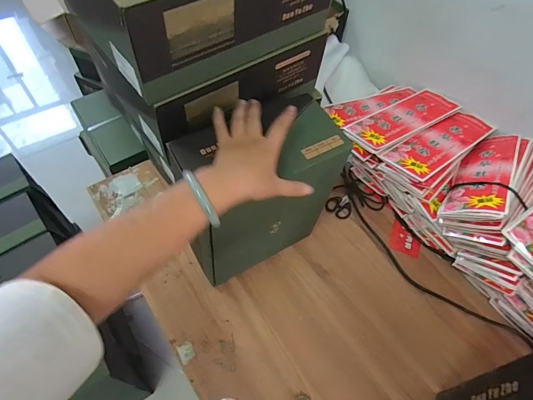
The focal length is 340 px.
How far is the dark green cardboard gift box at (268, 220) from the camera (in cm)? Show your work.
Edges: (174, 175), (326, 113)
True span: about 30.8 cm
Apparent span = sqrt((326 - 174)^2 + (175 - 113)^2) = 164 px
Distance from the camera = focal length * true span / apparent span = 340 * 30.8 / 164 = 63.9 cm
